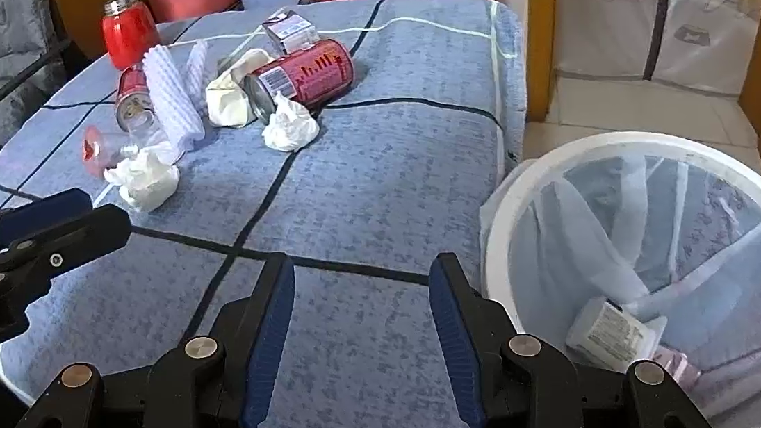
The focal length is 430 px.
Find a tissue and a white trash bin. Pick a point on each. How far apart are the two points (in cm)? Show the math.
Tissue: at (290, 129), depth ≈ 30.9 cm
White trash bin: at (652, 224), depth ≈ 29.1 cm
Offset across the image ≈ 30.3 cm
Depth offset = 30.9 − 29.1 = 1.8 cm
Distance = √(offset across the image² + depth offset²) = √(30.3² + 1.8²) = 30.4 cm
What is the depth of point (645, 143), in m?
0.270
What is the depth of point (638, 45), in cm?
115.3
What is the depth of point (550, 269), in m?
0.290
